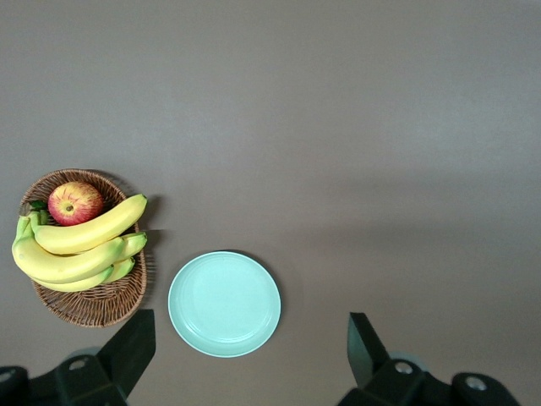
Operator: Placing ten identical items end to end, which would make the shorter row: ten of the plate @ (224, 296) or the apple?
Robot: the apple
Operator: The left gripper takes the apple and the right gripper takes the plate @ (224, 296), both held across their width. Which gripper is closed further, right arm or left arm?
Robot: left arm
Operator: Would it be wrong to say the apple is in the left half of the picture?
Robot: no
Operator: Is there more horizontal room between the apple and the left edge of the photo than between it and the right edge?
Robot: no
